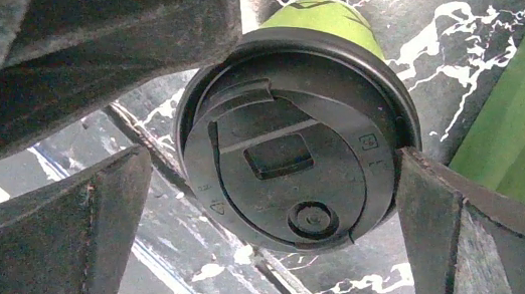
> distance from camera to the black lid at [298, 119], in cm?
Maybe 13.2 centimetres.
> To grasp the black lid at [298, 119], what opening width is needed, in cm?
Roughly 7.7 centimetres.
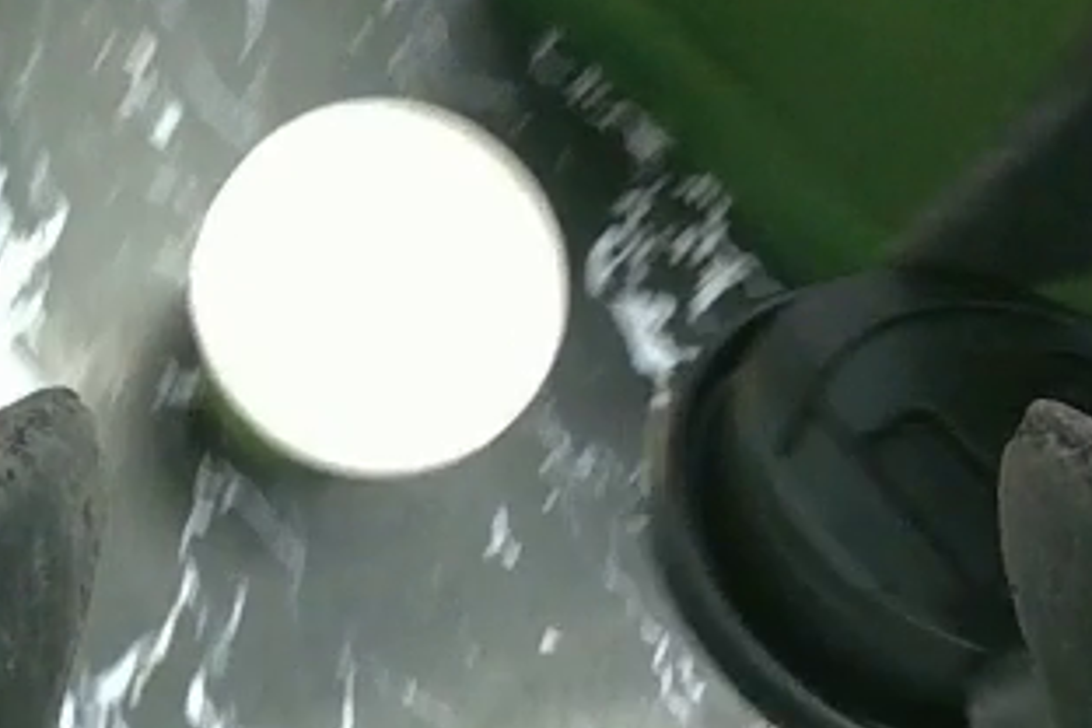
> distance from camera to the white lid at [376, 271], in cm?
Maybe 35.8 centimetres.
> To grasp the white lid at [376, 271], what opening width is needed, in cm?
Roughly 8.8 centimetres.
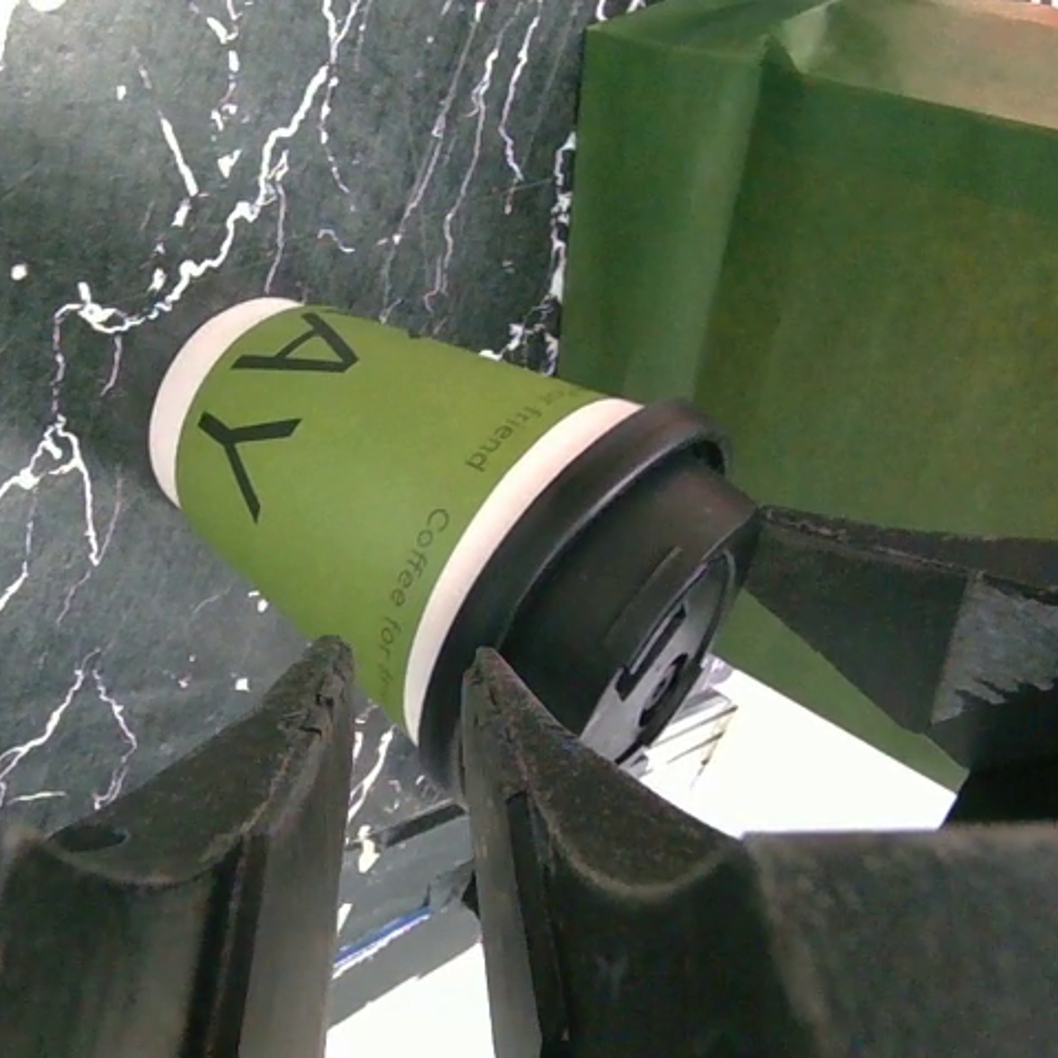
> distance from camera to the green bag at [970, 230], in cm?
Maybe 22.5 centimetres.
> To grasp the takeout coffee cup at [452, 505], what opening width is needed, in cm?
Roughly 7.1 centimetres.
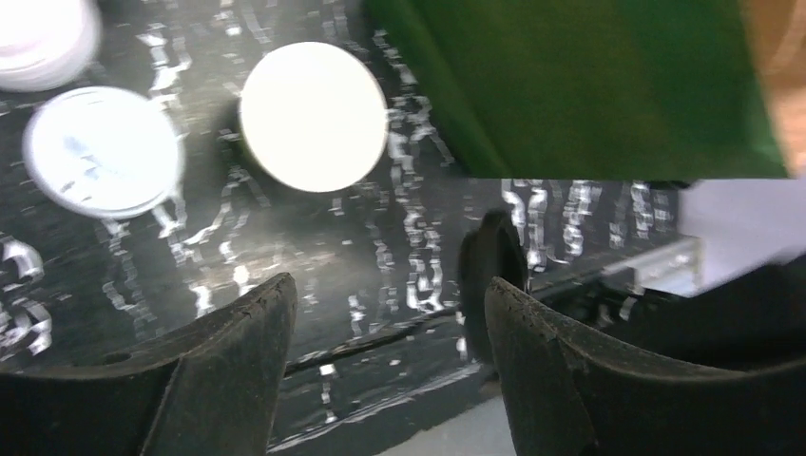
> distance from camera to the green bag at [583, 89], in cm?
Maybe 26.3 centimetres.
